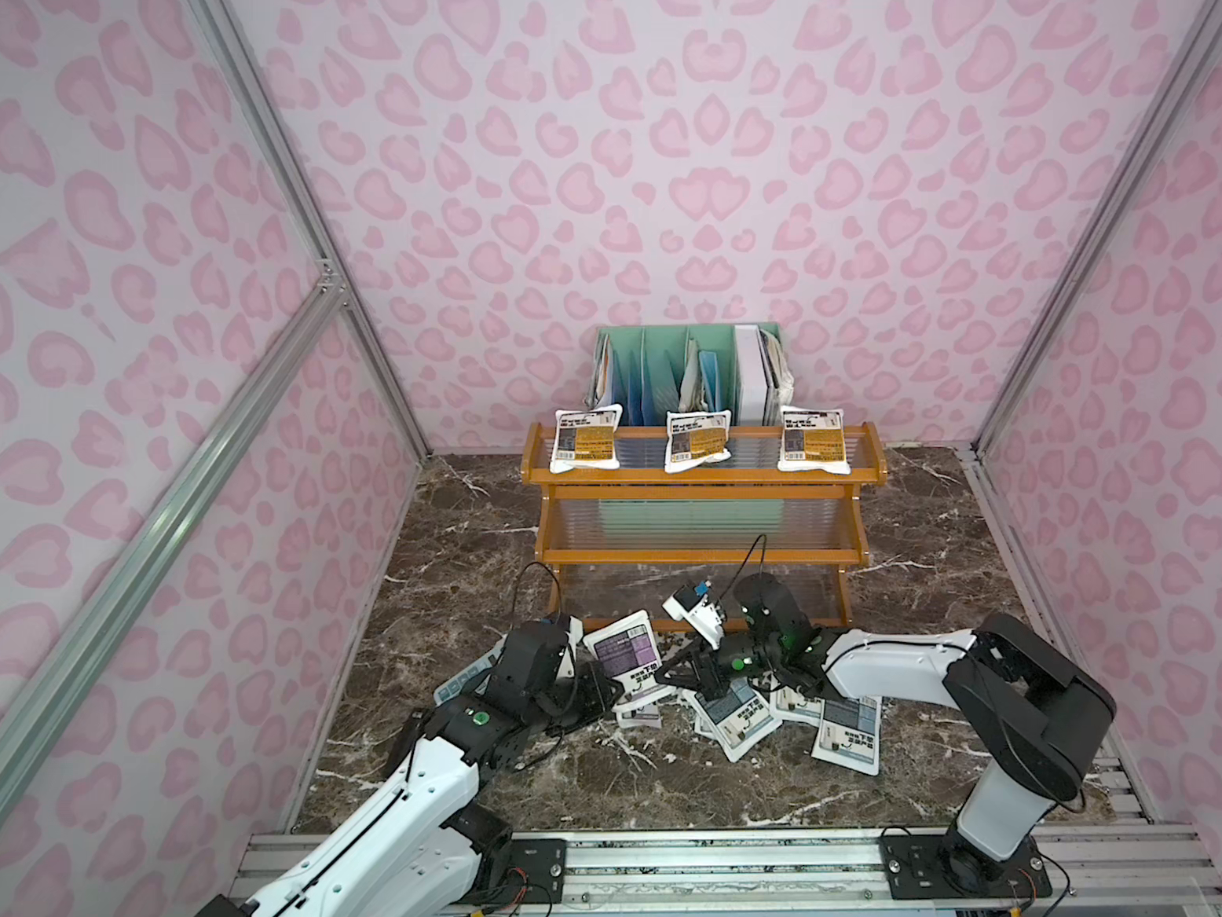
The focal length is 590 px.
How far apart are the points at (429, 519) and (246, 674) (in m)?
0.41
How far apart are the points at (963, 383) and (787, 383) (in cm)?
43.4
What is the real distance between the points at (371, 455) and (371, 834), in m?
0.80
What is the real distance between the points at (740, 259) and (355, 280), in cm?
64.1
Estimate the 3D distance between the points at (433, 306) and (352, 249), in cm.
14.3
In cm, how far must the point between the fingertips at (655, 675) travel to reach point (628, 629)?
7.4
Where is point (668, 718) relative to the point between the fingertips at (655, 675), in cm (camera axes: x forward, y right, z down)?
6.2, 1.8, 8.3
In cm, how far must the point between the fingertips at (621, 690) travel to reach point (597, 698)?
10.6
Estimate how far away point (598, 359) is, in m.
1.01
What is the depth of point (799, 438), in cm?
82.0
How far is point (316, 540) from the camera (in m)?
0.94
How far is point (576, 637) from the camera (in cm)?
77.7
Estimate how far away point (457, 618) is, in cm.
99.2
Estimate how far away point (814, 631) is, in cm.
73.2
